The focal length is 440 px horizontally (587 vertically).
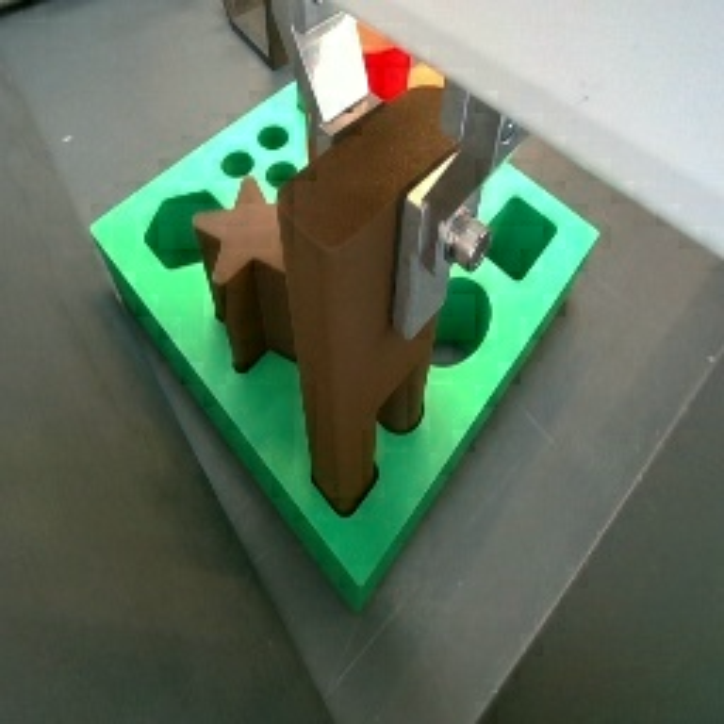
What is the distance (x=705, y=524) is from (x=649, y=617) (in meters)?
0.05

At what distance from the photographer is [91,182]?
36.0 cm

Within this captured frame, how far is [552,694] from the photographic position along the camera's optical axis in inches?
7.55

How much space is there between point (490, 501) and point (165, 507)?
17.8 centimetres

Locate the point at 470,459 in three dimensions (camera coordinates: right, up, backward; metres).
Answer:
(0.071, -0.043, -0.270)

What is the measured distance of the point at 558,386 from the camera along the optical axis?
295mm

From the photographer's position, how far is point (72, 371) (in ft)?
0.76

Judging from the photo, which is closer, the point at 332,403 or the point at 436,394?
the point at 332,403

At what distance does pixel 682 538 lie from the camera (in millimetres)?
204

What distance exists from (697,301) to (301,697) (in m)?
0.35

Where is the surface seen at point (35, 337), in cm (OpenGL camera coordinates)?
(-16.6, 1.1, -22.8)

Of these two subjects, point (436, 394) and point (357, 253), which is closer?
point (357, 253)

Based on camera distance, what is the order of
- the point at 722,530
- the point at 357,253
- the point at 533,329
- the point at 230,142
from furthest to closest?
the point at 230,142
the point at 533,329
the point at 722,530
the point at 357,253

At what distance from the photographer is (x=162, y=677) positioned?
0.17 meters

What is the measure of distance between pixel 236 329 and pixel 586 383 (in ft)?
0.76

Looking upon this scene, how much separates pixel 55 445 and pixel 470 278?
225 mm

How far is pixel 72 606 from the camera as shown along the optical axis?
0.523 ft

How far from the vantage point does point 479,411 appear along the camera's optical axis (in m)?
0.23

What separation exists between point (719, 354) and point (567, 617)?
20.2cm

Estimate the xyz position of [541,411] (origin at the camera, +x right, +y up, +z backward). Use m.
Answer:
(0.122, -0.023, -0.286)

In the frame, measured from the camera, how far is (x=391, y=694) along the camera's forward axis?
0.22 metres

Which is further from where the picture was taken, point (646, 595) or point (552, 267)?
point (552, 267)

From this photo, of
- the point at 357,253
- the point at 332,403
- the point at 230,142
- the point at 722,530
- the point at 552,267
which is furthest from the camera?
the point at 230,142
